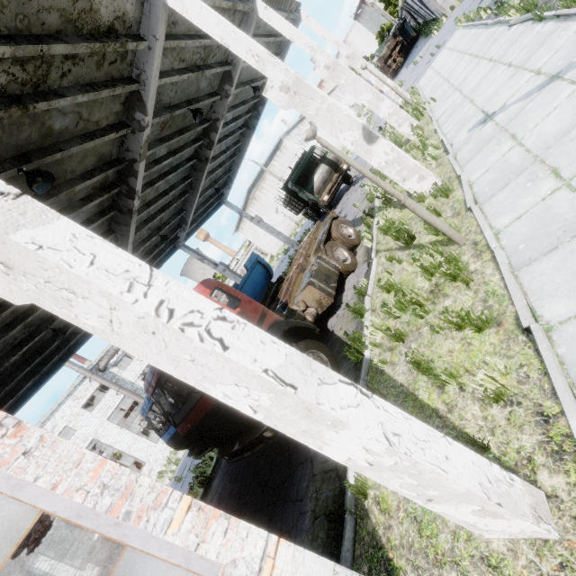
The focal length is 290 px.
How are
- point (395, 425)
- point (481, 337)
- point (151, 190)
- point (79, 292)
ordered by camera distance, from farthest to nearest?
point (151, 190) → point (481, 337) → point (395, 425) → point (79, 292)

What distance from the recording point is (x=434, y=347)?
434 cm

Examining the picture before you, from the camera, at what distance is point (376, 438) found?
74.0 inches

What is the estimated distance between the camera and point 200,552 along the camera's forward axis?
2.28 m

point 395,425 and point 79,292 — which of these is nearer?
point 79,292

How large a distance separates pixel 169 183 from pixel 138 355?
14275mm

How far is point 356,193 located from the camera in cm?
1645

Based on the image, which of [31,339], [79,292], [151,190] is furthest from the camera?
[151,190]

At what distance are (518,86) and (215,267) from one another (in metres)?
17.0

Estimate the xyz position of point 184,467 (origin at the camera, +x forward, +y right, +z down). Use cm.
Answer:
(1741, -623, 1085)

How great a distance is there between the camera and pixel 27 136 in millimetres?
5938

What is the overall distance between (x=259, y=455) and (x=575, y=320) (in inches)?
307

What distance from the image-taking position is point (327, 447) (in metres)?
2.18

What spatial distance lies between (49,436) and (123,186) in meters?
9.67

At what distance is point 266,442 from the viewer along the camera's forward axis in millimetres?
5238

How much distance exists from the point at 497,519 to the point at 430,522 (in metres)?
1.06

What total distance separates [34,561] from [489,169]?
111ft

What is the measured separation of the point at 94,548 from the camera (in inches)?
1034

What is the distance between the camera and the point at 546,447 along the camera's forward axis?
97.9 inches

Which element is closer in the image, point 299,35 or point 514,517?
point 514,517

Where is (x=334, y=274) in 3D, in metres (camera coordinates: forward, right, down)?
(8.18, 1.32, -0.40)

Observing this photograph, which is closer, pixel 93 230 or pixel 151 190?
pixel 93 230

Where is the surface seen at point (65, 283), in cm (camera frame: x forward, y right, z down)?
(167, -129, -2)
